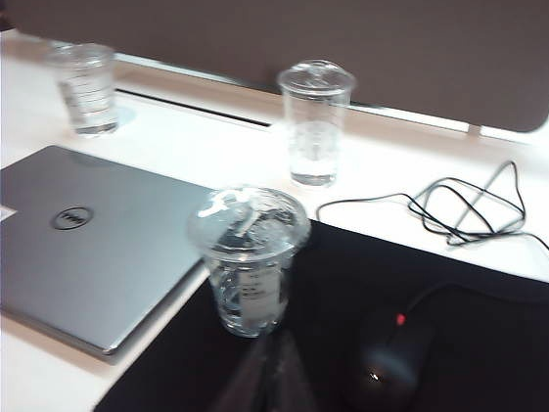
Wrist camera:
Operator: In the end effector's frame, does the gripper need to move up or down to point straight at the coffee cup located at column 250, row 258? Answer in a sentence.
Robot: In the end effector's frame, the vertical direction toward the coffee cup located at column 250, row 258 is down.
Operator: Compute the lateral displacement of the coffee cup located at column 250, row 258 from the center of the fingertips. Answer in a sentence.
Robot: Laterally, the coffee cup located at column 250, row 258 lies away from the gripper tips by 4.4 cm left.
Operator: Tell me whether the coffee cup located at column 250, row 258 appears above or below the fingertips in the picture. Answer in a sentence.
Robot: In the picture, the coffee cup located at column 250, row 258 is above the fingertips.
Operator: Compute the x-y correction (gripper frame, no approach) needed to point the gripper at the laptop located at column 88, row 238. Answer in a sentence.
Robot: To center the laptop located at column 88, row 238 on the tool axis, the gripper moves 23.6 cm left and 21.4 cm down.
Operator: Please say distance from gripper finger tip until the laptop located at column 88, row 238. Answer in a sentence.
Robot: The distance from the fingertips to the laptop located at column 88, row 238 is 43.4 cm.
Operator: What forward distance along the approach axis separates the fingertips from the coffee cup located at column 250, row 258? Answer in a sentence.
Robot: In the gripper's forward direction, the gap from the tips to the coffee cup located at column 250, row 258 measures 17.9 cm.
